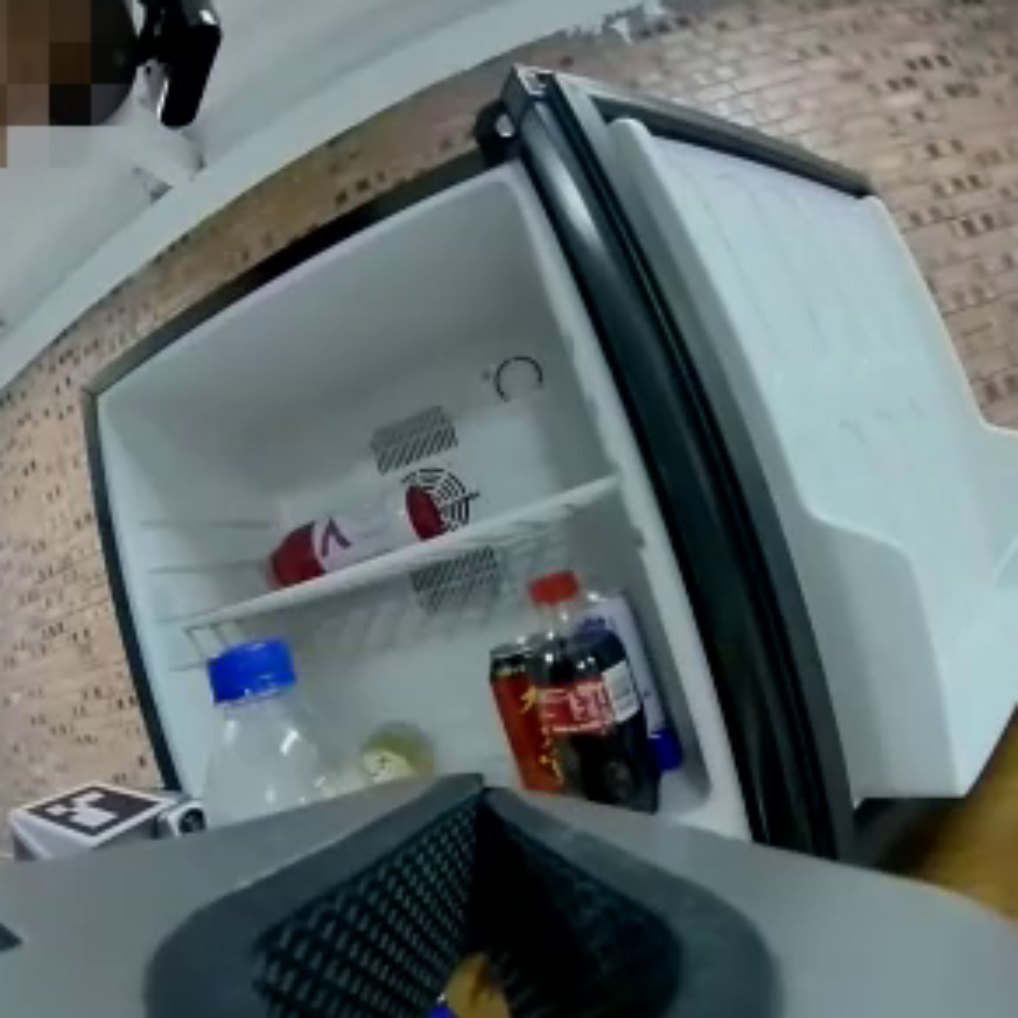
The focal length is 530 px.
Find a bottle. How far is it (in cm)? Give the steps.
Location: (585, 690)
Edges: (539, 706), (634, 683)
Span in pixels = √((634 − 539)² + (706 − 683)²) = 98 px
True span ≈ 6.1 cm
Depth = focal length × true span ÷ span in pixels = 530 × 6.1 ÷ 98 = 33.0 cm
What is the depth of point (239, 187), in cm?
162.8
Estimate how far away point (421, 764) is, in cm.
49.7
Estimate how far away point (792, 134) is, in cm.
113.1
